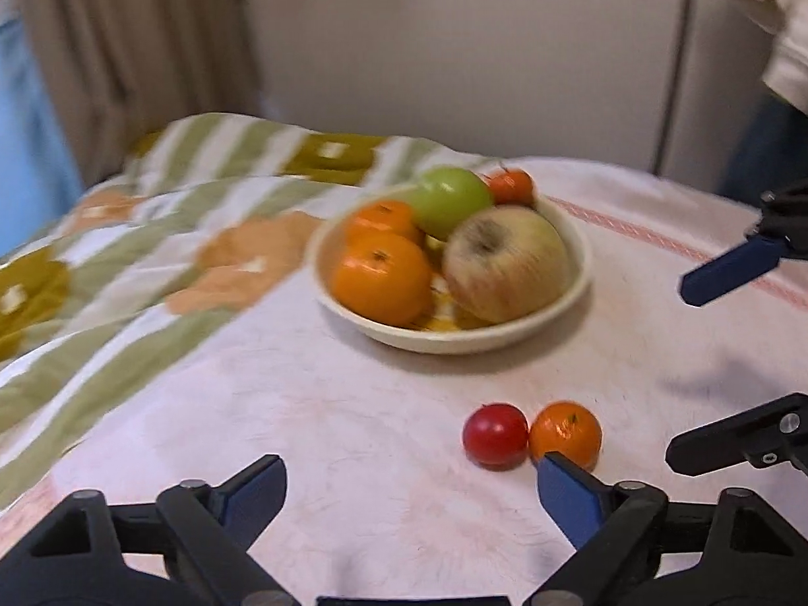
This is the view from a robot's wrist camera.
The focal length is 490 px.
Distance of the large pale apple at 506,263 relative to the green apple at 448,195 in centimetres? 7.7
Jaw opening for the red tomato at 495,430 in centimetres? 3.3
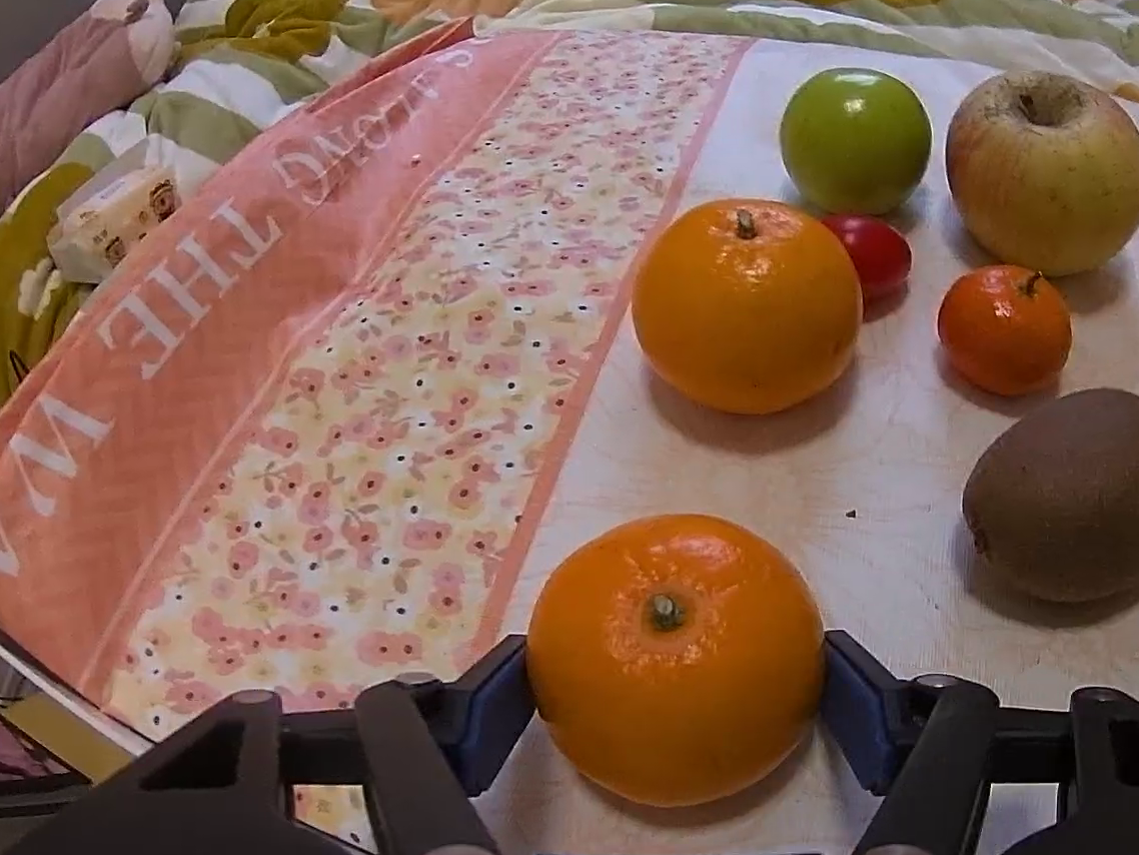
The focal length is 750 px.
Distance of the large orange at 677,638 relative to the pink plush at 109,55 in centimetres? 105.2
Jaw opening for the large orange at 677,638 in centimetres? 5.4
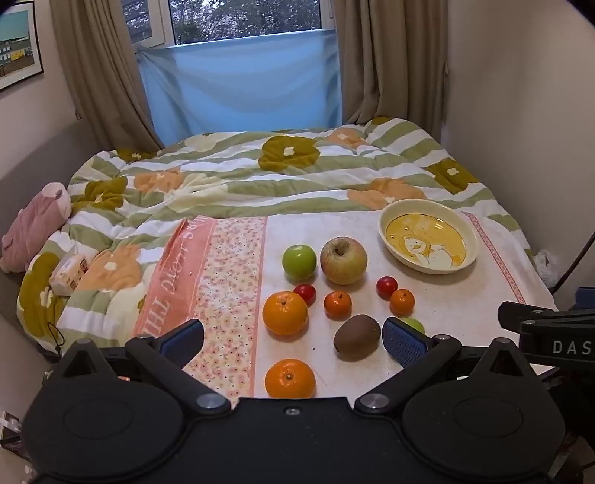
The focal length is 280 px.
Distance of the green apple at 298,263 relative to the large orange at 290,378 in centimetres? 18.5
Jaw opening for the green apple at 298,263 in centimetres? 5.4
